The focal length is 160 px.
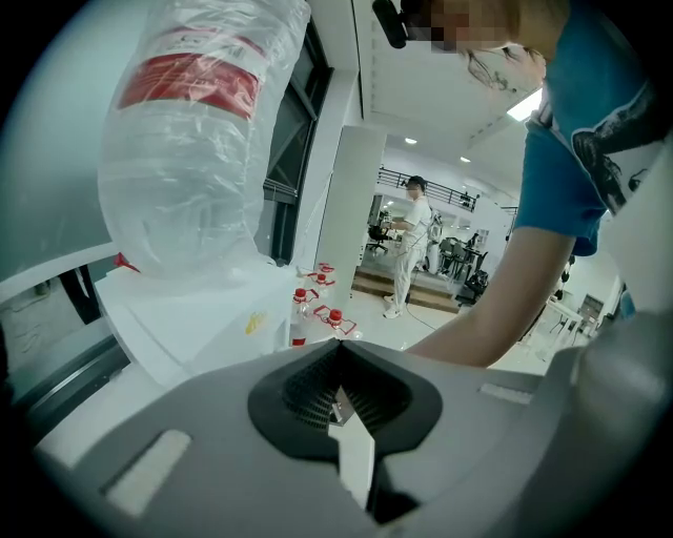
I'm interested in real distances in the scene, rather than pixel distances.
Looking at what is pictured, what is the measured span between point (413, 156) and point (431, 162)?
34.56 inches

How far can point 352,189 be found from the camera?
130.5cm

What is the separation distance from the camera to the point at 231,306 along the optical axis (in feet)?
0.557

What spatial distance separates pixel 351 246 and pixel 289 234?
1.991 feet

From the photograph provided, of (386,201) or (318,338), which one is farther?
(386,201)

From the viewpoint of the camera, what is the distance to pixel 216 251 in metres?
0.167

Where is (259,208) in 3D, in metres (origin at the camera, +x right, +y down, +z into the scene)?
(-0.126, -0.093, 0.229)

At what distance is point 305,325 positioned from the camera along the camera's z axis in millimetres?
832

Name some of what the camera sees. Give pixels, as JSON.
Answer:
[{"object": "person", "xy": [408, 247]}]

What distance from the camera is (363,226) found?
137.7cm

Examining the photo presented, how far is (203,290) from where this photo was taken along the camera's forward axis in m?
0.160

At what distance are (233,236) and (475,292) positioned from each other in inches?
139.01

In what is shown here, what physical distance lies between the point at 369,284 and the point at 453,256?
275.1 centimetres

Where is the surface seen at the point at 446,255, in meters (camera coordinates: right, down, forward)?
(2.822, -0.285, 3.699)

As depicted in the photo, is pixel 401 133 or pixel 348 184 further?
pixel 401 133

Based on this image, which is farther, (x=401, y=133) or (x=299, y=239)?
(x=401, y=133)

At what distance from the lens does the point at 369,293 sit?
2335mm

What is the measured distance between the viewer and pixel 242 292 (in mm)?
197
